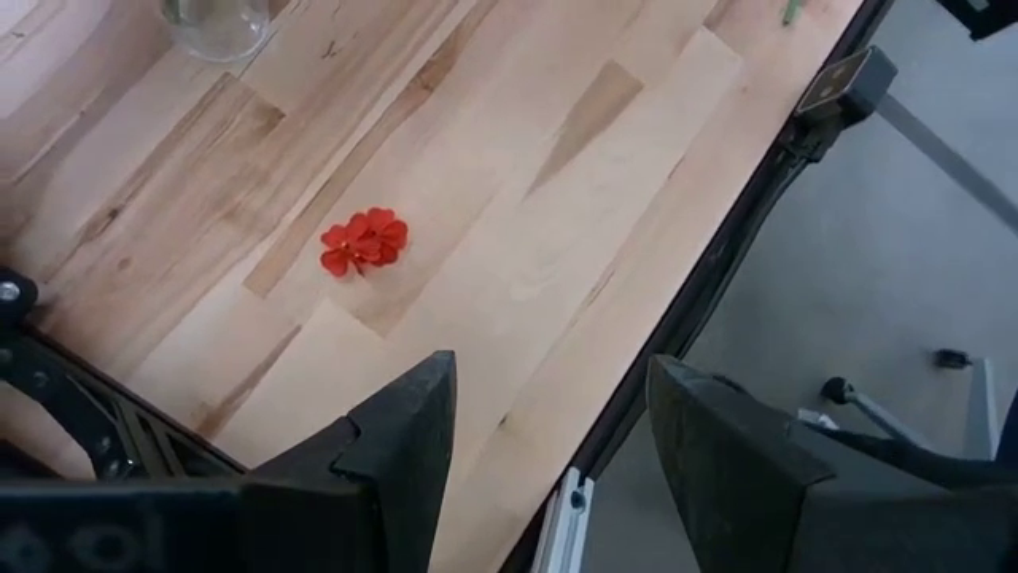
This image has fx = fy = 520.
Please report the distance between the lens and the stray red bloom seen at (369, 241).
0.310 m
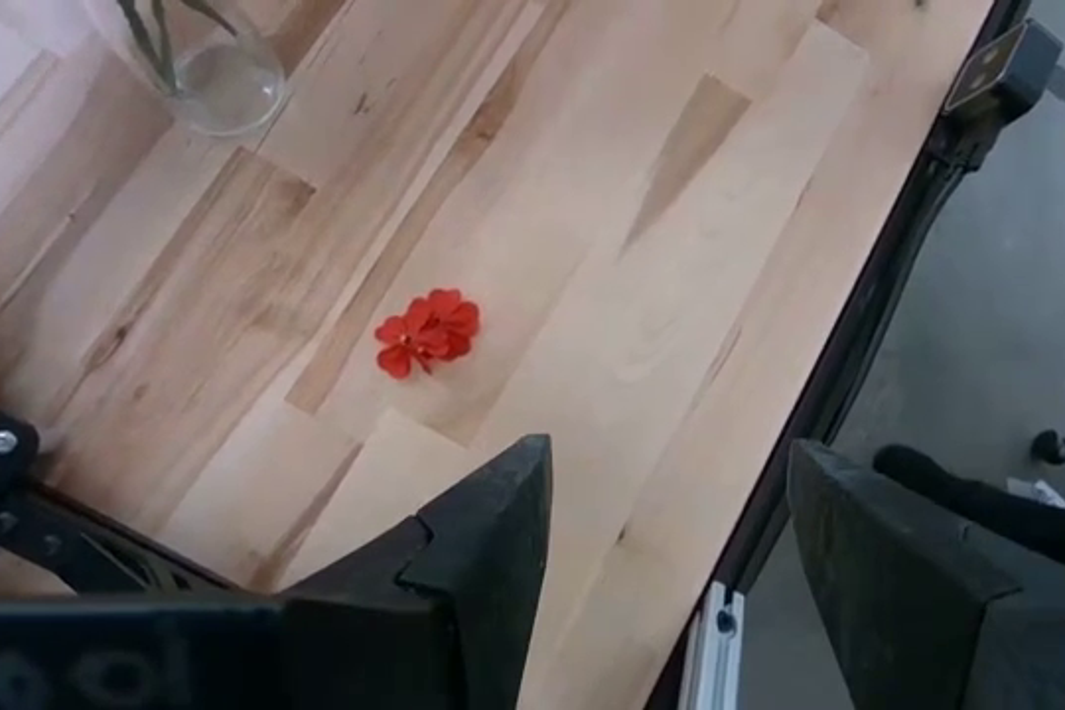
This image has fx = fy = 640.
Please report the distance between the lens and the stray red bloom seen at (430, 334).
0.314 m
